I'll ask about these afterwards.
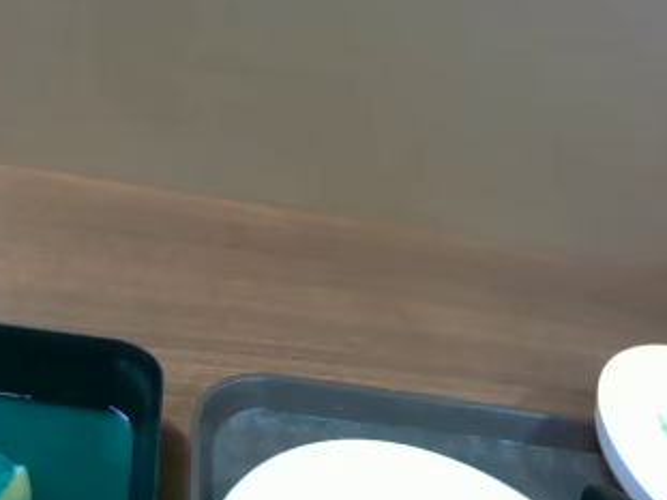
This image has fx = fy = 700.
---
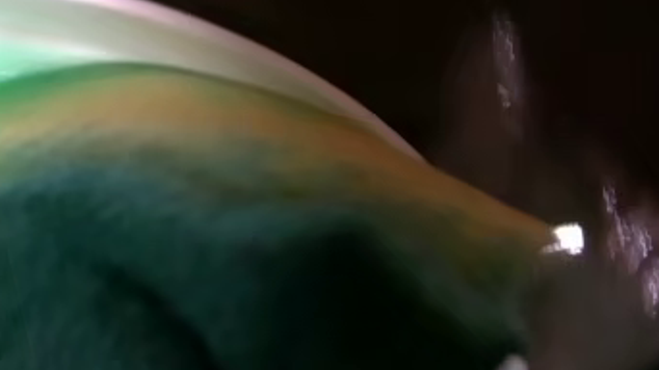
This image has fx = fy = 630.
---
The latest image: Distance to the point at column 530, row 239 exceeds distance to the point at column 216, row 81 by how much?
0.04 metres
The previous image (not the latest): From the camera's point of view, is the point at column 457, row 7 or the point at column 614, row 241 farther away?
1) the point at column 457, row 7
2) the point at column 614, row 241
2) the point at column 614, row 241
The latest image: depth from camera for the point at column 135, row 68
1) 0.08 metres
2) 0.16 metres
1) 0.08 metres
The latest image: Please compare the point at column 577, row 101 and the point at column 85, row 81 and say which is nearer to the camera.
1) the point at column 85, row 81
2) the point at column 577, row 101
1) the point at column 85, row 81
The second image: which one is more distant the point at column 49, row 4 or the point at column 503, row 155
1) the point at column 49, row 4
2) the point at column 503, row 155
2) the point at column 503, row 155
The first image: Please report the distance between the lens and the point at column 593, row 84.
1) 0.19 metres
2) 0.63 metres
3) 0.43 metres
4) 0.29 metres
2) 0.63 metres
